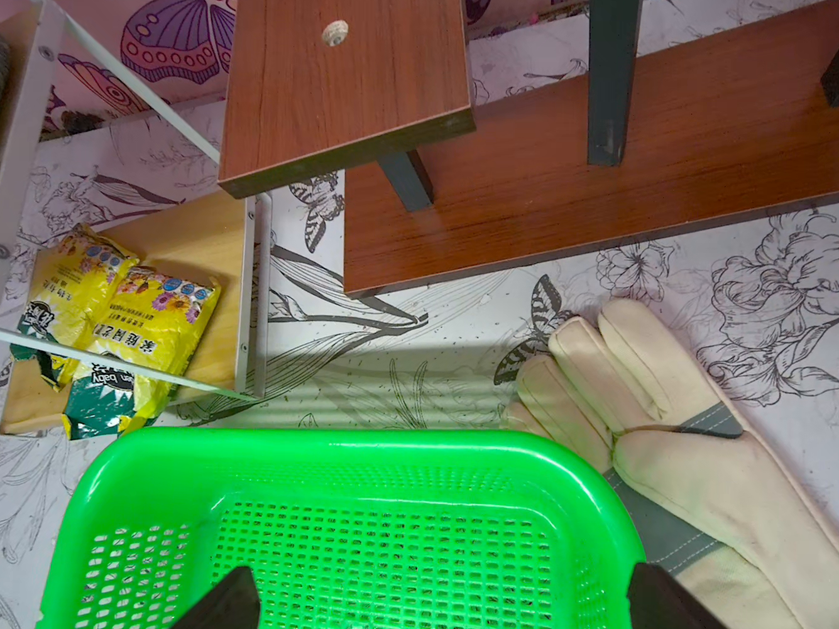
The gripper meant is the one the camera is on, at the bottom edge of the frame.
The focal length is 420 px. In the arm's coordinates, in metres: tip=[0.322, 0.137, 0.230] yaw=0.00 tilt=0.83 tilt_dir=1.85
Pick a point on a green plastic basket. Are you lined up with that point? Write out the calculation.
Green plastic basket: pixel (440, 555)
Spot straight below the gripper: (539, 532)
Error right in the image ≈ -0.071 m
Error up in the image ≈ -0.017 m
Image right, in the arm's axes = (cos(yaw), sin(yaw)) = (cos(0.00), sin(0.00)) = (1.000, 0.000)
Image up, in the arm's axes = (-sin(yaw), cos(yaw)) = (0.000, 1.000)
Move = error right × image right + error up × image up = -0.071 × (1.000, 0.000) + (-0.017) × (0.000, 1.000) = (-0.071, -0.017) m
Goal = tip + move = (0.322, 0.137) + (-0.071, -0.017) = (0.251, 0.120) m
Length of the move = √((-0.071)² + (-0.017)²) = 0.073 m
Lined up (within 0.02 m)? 0.073 ≥ 0.02, so no
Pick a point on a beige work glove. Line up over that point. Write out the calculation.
Beige work glove: pixel (621, 396)
Spot straight below the gripper: (539, 532)
Error right in the image ≈ 0.062 m
Error up in the image ≈ 0.082 m
Image right, in the arm's axes = (cos(yaw), sin(yaw)) = (cos(0.00), sin(0.00)) = (1.000, 0.000)
Image up, in the arm's axes = (-sin(yaw), cos(yaw)) = (0.000, 1.000)
Move = error right × image right + error up × image up = 0.062 × (1.000, 0.000) + 0.082 × (0.000, 1.000) = (0.062, 0.082) m
Goal = tip + move = (0.322, 0.137) + (0.062, 0.082) = (0.384, 0.219) m
Length of the move = √(0.062² + 0.082²) = 0.103 m
Lined up to begin with (within 0.02 m)? 0.103 ≥ 0.02, so no
